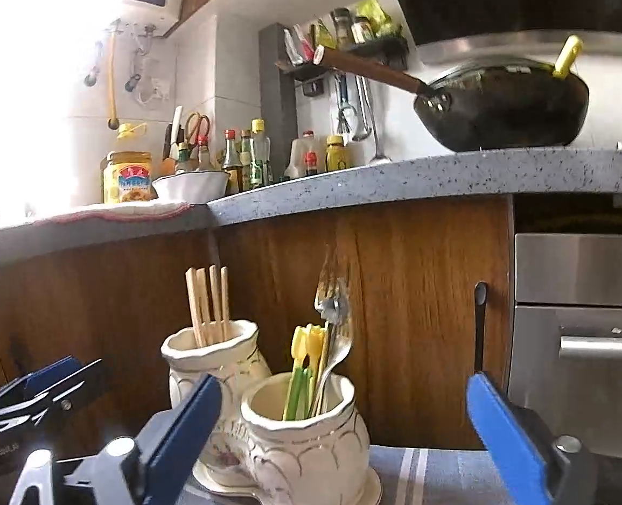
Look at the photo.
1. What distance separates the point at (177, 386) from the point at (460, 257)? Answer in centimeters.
30.5
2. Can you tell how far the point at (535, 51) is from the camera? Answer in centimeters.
62.7
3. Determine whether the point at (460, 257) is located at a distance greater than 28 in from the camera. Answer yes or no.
no
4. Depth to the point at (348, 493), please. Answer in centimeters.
18.4
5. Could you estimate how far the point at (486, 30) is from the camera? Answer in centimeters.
65.3
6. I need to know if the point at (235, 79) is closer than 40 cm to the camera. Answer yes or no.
no
